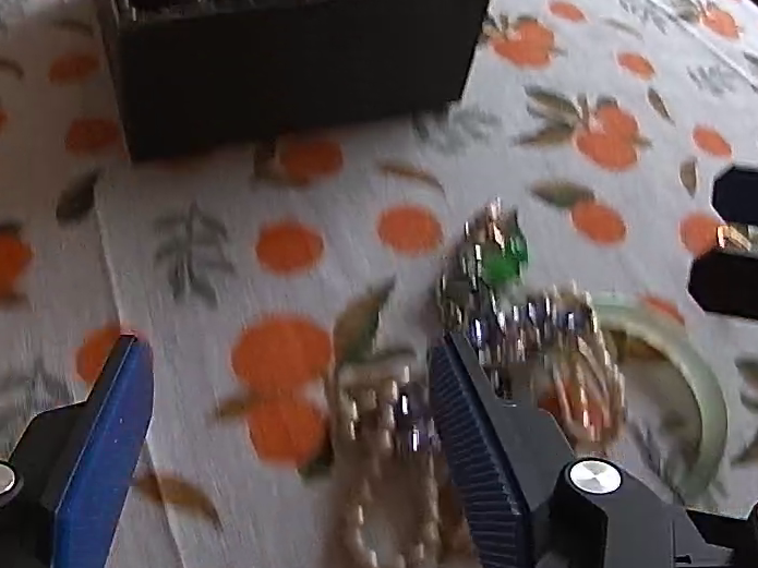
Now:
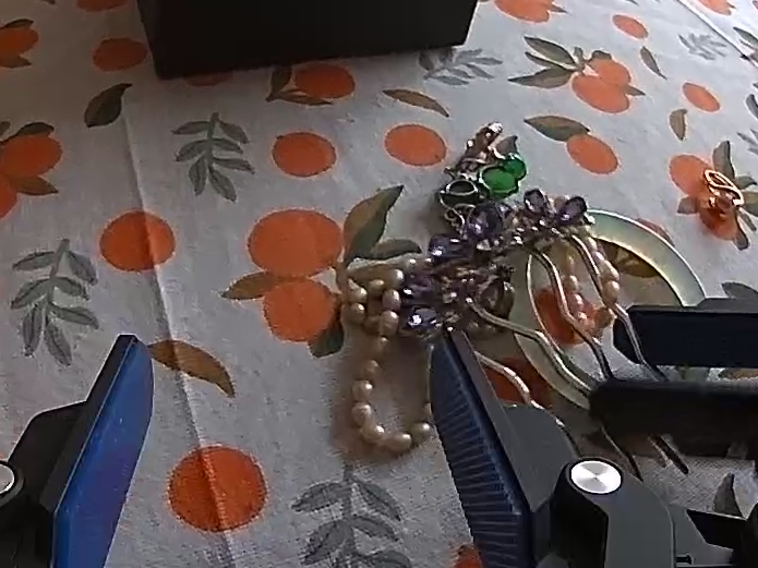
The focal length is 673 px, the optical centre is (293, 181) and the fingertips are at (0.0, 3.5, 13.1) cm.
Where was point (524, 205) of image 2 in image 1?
[525, 312]
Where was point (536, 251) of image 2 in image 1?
[539, 354]
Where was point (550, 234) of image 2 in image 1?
[553, 339]
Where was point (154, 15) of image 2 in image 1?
[125, 96]
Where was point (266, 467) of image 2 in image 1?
out of view
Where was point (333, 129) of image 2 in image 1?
[320, 215]
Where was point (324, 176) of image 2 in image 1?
[311, 272]
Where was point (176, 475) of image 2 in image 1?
out of view
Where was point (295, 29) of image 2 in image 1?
[277, 104]
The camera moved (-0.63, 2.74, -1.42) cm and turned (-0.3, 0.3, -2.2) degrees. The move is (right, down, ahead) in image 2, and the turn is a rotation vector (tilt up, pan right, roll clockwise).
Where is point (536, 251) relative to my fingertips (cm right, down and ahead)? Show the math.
Same point in image 1: (539, 354)
Lens distortion: too large to triangulate
Depth by eye ~ 18.3 cm
Right of the camera ~ 6.9 cm
Down from the camera ~ 2.0 cm
From the fingertips = (right, down, depth) - fingertips = (6.9, 2.0, 18.3) - (0.0, 3.5, 13.1) = (6.9, -1.5, 5.2) cm
Between the fingers? no
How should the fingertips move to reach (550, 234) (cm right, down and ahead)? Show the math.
Same point in image 1: (553, 339)
Lens distortion: significant, but it mostly cancels in the depth
With the camera's turn undone = (553, 339) rotated by (0.3, -0.3, 2.2) degrees = (542, 345)
Disparity in y = 345 - 234 = 111 px
Pixels from centre = 345 - 181 = 164 px
Depth = (focal length * move down - pixels from centre * move ahead) / disparity = (673 * 2.74 - 164 * (-1.42)) / 111 = (1844.02 - (-232.88)) / 111 = 2076.9 / 111 = 18.7 cm
Right of the camera ~ 7.5 cm
Down from the camera ~ 1.6 cm
From the fingertips = (right, down, depth) - fingertips = (7.5, 1.6, 18.7) - (0.0, 3.5, 13.1) = (7.5, -1.9, 5.6) cm
Between the fingers? no
